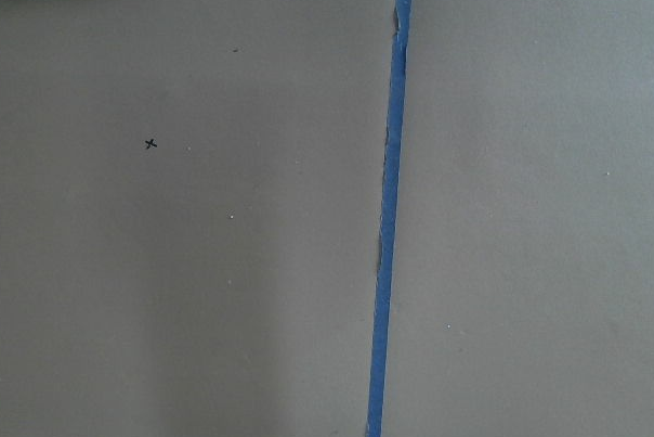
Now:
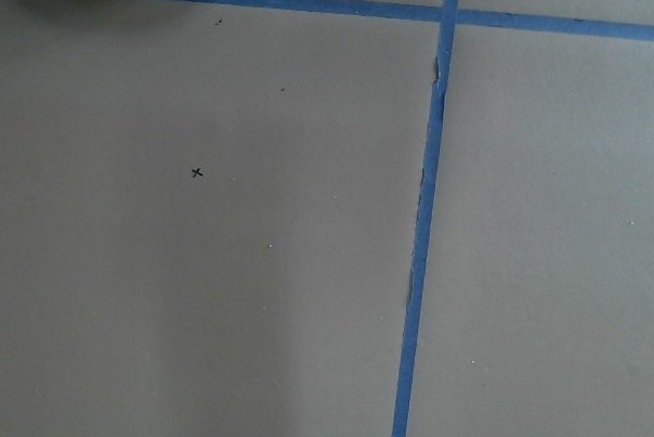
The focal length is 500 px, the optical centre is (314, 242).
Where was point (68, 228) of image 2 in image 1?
[21, 209]
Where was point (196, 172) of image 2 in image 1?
[150, 144]
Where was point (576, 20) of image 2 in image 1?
out of view
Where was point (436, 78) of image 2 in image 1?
[396, 31]
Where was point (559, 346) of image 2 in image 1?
[537, 306]
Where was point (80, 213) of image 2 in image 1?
[33, 192]
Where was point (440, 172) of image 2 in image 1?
[405, 131]
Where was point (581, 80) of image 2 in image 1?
[550, 25]
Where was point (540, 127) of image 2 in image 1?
[508, 77]
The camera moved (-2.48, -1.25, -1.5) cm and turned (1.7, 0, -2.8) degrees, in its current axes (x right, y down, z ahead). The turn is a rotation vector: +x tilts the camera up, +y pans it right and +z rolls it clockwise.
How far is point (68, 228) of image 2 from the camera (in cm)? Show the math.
Same point in image 1: (21, 209)
Lens distortion: small
Without the rotation = (21, 209) rotated by (-1.7, 0, 2.8) degrees = (23, 210)
Shift in x = 23 − 68 = -45 px
Pixels from centre = 23 − 314 = -291 px
Depth = (focal length × move right − pixels from centre × move ahead) ÷ shift = (500 × (-2.48) − (-291) × (-1.5)) ÷ (-45) = (-1240 − 436.5) ÷ (-45) = -1676.5 ÷ (-45) = 37.3 cm
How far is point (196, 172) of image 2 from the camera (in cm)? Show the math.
Same point in image 1: (150, 144)
Lens distortion: small
Without the rotation = (150, 144) rotated by (-1.7, 0, 2.8) degrees = (156, 151)
Shift in x = 156 − 196 = -40 px
Pixels from centre = 156 − 314 = -158 px
Depth = (focal length × move right − pixels from centre × move ahead) ÷ shift = (500 × (-2.48) − (-158) × (-1.5)) ÷ (-40) = (-1240 − 237) ÷ (-40) = -1477 ÷ (-40) = 36.9 cm
